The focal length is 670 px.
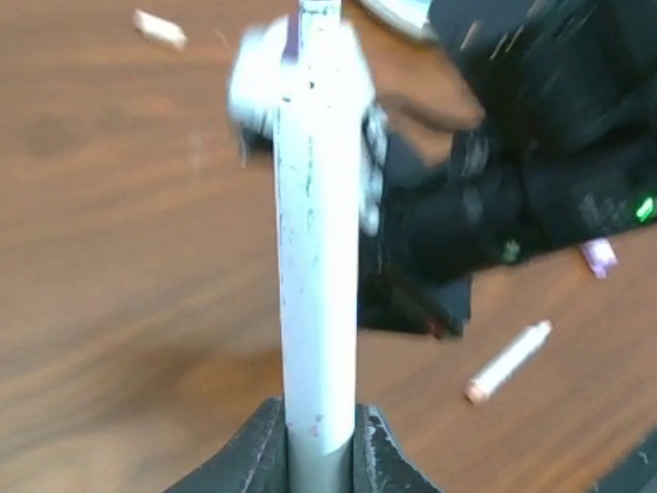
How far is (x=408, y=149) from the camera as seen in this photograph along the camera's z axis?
12.17 inches

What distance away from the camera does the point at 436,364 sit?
45.7 cm

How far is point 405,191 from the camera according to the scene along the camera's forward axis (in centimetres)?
29.3

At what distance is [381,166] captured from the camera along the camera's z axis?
0.292 metres

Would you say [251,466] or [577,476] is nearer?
[251,466]

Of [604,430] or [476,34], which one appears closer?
[476,34]

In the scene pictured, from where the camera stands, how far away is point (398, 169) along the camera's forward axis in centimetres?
29.9

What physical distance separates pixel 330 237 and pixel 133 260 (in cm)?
32.3

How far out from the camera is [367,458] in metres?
0.103

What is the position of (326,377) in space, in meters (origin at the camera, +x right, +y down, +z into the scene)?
(0.000, 0.022, 0.110)

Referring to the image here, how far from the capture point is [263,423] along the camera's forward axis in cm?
12.1

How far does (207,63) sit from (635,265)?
42.3 centimetres

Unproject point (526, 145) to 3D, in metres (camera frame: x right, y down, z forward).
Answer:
(0.069, -0.035, 0.231)

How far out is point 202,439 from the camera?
0.361 metres

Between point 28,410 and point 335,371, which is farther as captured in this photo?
point 28,410

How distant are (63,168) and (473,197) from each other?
263 millimetres

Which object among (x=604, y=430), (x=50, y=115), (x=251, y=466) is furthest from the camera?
(x=604, y=430)

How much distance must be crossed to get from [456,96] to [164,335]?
1.226ft

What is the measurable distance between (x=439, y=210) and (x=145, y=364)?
192 mm

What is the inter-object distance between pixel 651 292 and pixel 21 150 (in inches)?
20.95

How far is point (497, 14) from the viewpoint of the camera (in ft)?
0.654

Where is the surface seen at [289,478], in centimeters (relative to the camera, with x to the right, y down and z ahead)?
(-0.7, 4.2, 11.7)

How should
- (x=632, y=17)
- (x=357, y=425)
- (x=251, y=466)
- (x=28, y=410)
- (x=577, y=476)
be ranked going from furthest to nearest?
(x=577, y=476) > (x=28, y=410) > (x=632, y=17) > (x=357, y=425) > (x=251, y=466)
